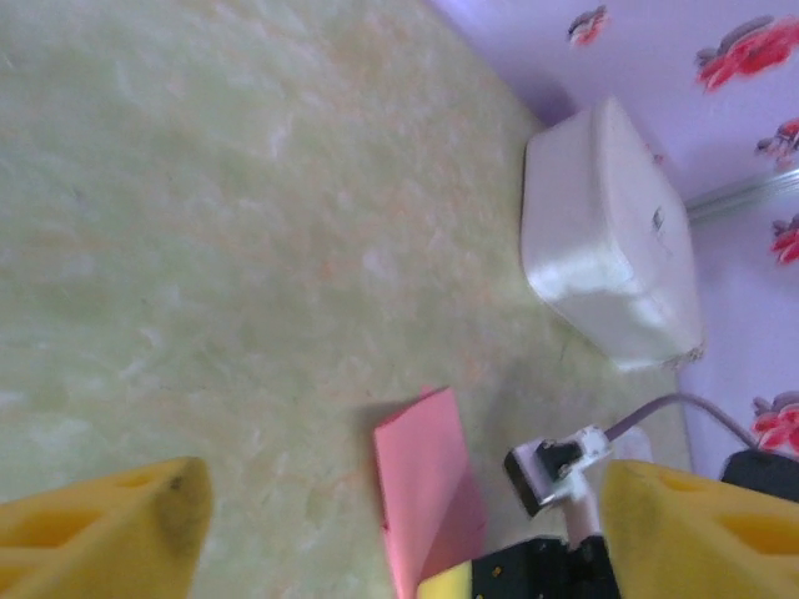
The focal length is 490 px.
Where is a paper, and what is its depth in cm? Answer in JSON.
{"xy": [422, 468], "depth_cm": 31.0}
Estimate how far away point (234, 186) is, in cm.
27.0
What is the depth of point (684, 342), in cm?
51.7
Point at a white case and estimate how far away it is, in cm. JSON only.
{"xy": [606, 237], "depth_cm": 43.0}
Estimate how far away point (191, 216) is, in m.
0.25
